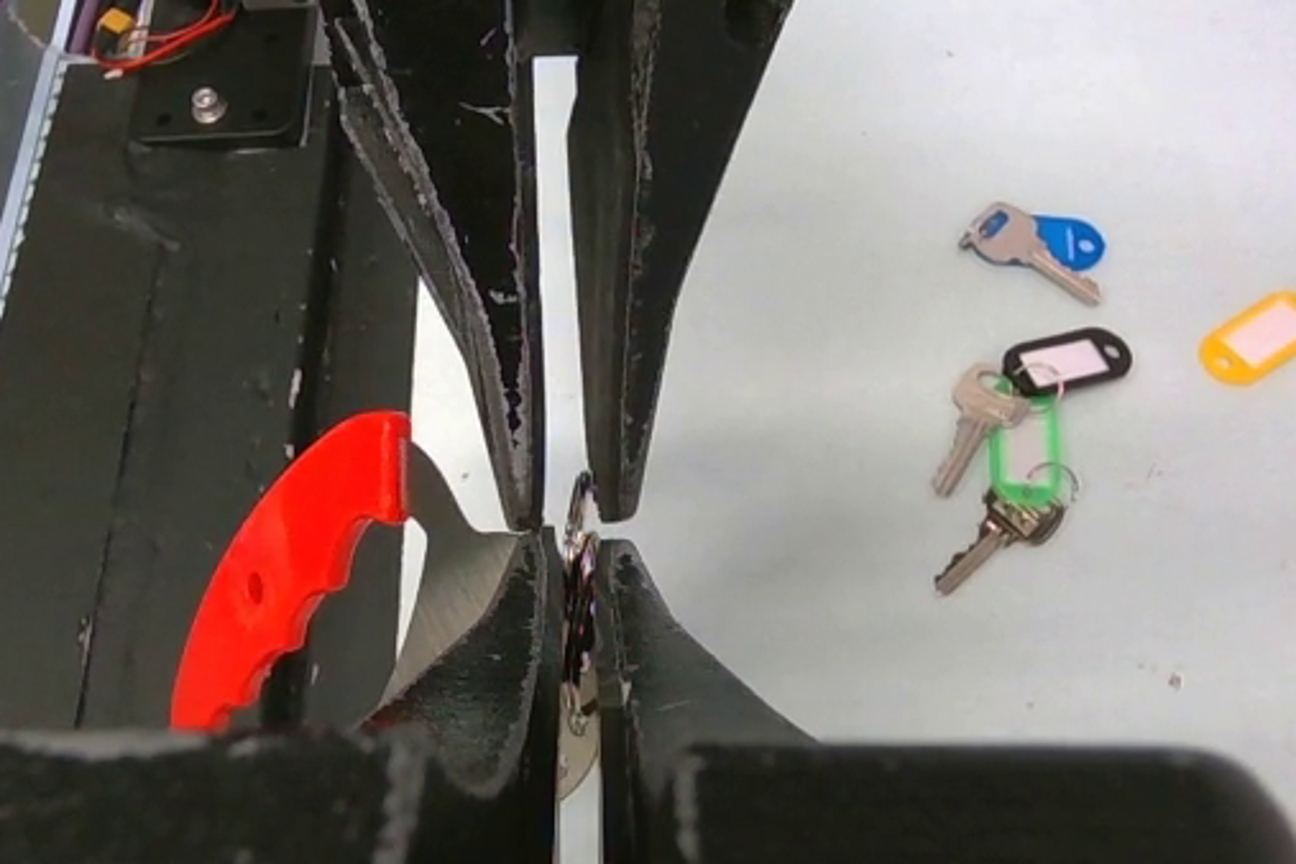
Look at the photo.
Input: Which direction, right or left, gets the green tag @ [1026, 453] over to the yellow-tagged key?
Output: right
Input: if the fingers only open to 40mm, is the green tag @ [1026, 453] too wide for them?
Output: No.
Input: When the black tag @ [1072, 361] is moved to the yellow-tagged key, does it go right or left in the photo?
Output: right
